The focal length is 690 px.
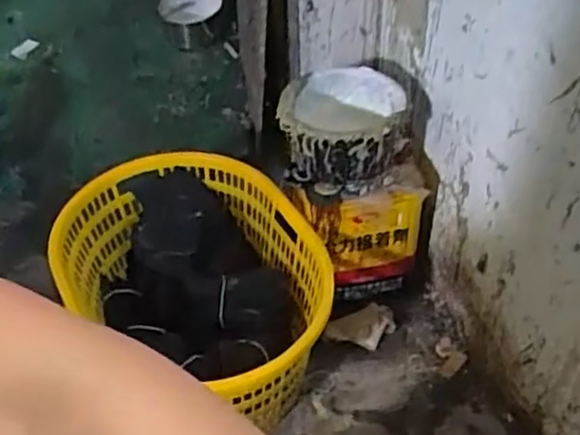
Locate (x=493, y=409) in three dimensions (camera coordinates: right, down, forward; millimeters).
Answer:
(408, 386, 1390)

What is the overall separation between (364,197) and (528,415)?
513 millimetres

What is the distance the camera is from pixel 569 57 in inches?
34.99

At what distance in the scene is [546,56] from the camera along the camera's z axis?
0.94 m

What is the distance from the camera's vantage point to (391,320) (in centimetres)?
152.7

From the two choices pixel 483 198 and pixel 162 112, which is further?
pixel 162 112

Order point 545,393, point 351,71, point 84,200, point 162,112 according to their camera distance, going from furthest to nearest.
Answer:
point 162,112 > point 84,200 > point 351,71 > point 545,393

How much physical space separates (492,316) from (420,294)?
0.24 meters

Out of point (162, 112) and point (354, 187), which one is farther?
point (162, 112)

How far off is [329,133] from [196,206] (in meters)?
0.46

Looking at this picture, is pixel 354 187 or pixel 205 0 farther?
pixel 205 0

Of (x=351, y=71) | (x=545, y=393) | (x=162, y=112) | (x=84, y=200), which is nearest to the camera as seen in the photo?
(x=545, y=393)

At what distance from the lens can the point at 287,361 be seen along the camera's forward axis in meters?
1.20

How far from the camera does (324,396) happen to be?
1.45 meters

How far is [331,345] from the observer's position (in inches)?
60.06

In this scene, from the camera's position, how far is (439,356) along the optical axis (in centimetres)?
148.5

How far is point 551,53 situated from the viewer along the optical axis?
0.92 metres

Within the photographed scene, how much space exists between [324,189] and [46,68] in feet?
4.93

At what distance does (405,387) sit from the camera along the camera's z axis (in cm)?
144.9

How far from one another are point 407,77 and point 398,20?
0.12 metres

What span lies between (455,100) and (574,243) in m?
0.37

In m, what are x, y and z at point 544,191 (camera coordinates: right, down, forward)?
(0.385, -0.039, 1.046)

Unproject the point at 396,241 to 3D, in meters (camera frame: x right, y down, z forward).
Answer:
(0.221, 0.050, 1.443)
